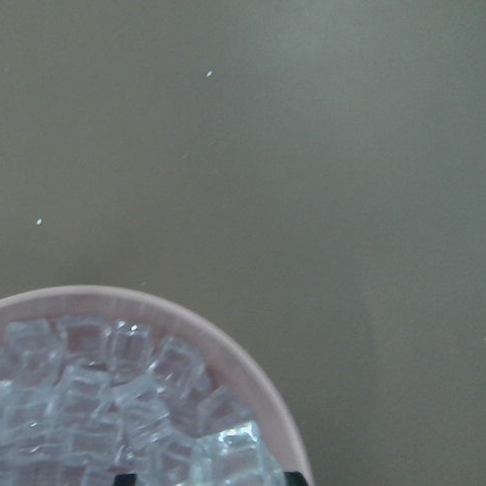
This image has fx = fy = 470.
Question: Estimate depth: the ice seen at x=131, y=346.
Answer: 23.1 centimetres

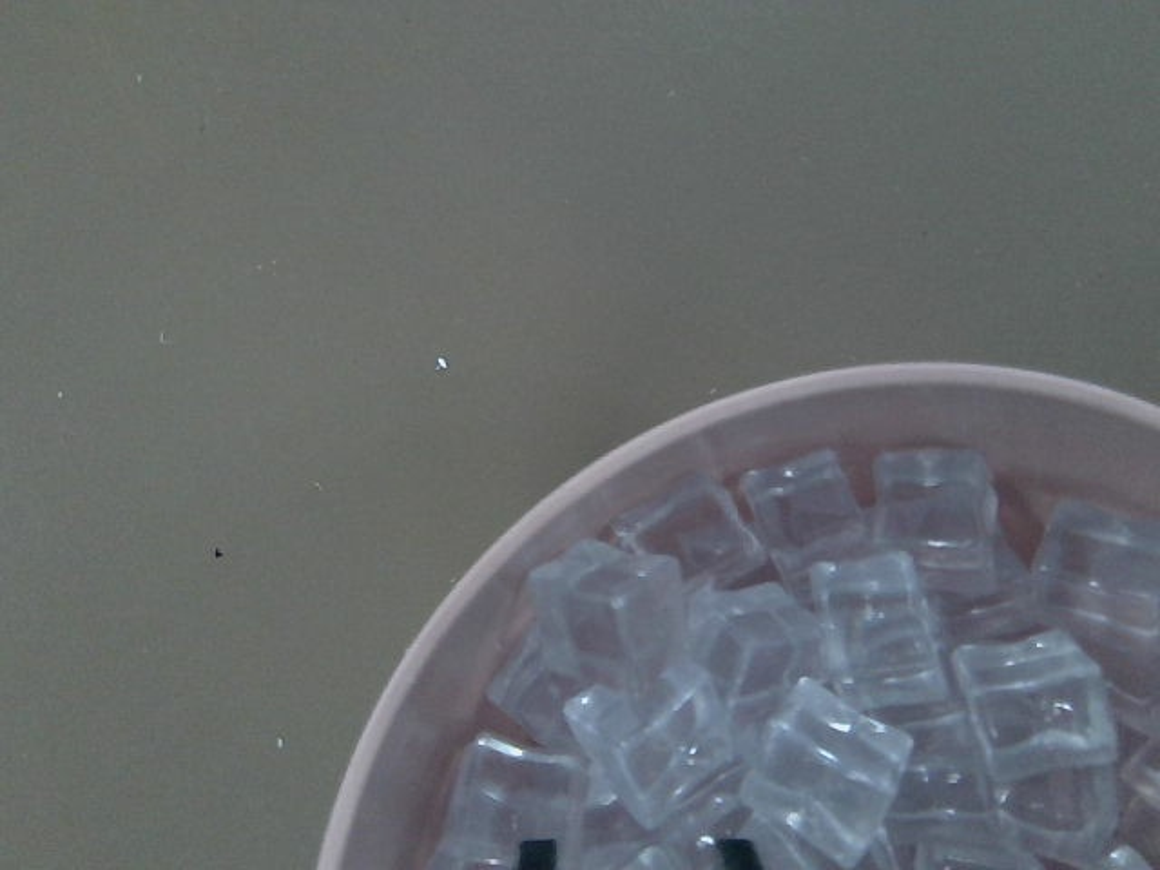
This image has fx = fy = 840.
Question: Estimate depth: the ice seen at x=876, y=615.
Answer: 16.8 centimetres

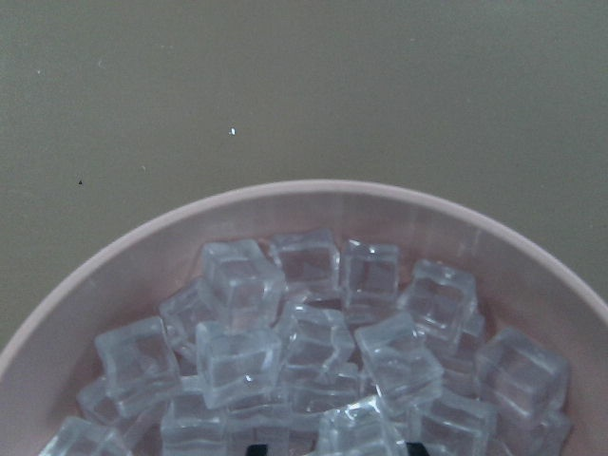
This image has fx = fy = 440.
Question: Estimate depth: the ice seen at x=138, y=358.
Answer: 14.8 centimetres

